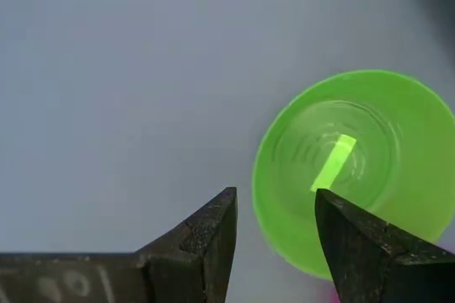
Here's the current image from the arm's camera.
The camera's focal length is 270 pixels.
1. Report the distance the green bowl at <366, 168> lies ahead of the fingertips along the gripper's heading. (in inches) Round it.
3
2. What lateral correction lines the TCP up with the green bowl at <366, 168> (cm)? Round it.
right 7
